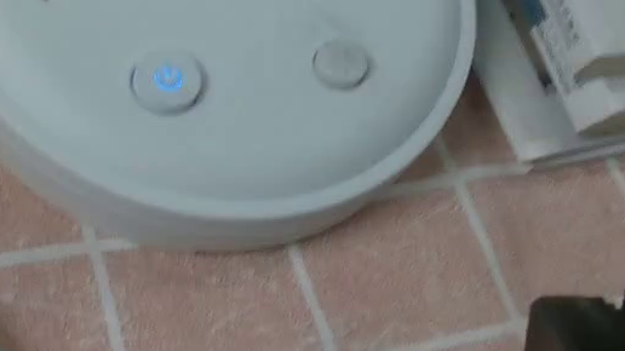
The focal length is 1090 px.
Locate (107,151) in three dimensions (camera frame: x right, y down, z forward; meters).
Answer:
(-0.046, -0.005, 0.241)

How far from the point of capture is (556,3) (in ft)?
0.941

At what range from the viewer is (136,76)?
24.8 centimetres

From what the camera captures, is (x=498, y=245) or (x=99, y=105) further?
(x=498, y=245)

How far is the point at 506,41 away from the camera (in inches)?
12.06

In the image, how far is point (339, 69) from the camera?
263 mm

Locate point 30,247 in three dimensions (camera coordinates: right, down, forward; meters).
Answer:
(-0.068, 0.018, 0.259)

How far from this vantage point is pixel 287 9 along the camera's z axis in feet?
0.880

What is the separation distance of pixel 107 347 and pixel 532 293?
0.110 meters

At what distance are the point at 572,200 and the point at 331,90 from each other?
8.2 cm

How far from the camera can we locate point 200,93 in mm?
250

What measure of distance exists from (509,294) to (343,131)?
0.065 meters

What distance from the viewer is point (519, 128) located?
0.296 metres

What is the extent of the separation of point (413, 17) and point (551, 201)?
0.065 metres

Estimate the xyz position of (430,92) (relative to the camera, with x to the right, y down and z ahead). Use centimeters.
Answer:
(2.9, -2.1, 27.4)

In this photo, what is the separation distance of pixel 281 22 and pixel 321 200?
45 millimetres

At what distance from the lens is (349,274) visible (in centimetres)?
27.9

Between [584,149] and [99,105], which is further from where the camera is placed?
[584,149]

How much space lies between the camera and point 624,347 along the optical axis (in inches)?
4.23

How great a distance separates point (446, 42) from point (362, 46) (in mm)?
23
